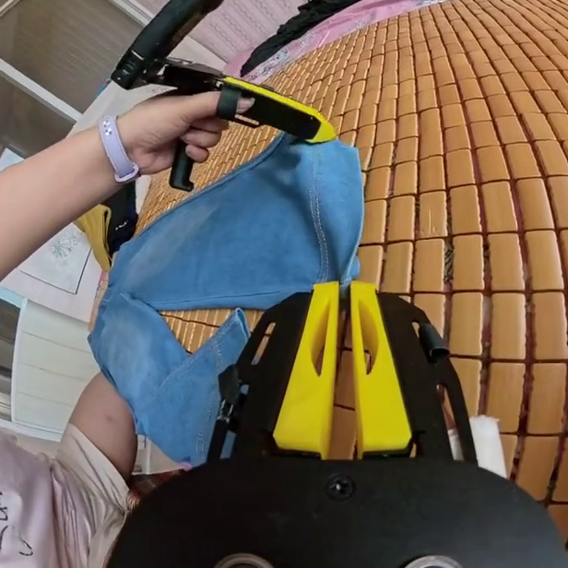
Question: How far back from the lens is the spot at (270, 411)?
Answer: 6.7 cm.

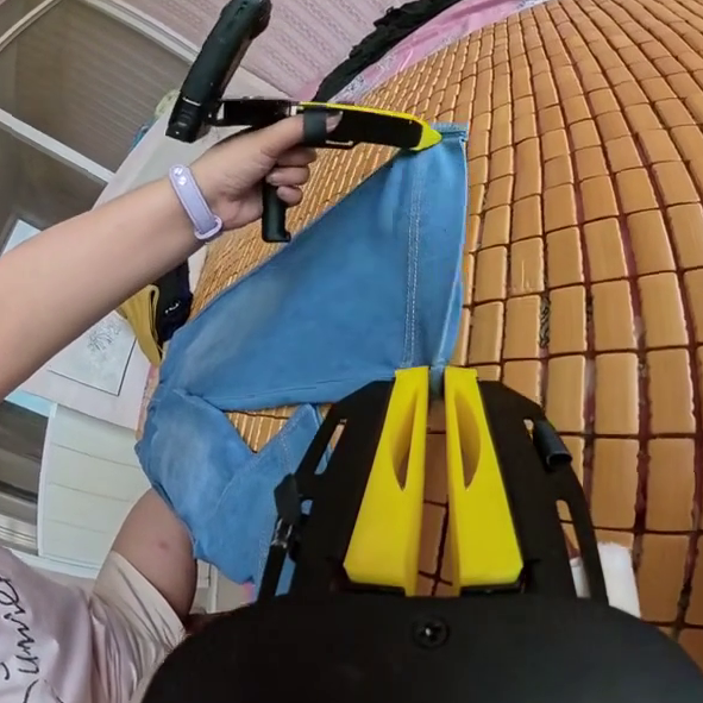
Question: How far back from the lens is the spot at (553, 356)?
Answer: 14.9 cm.

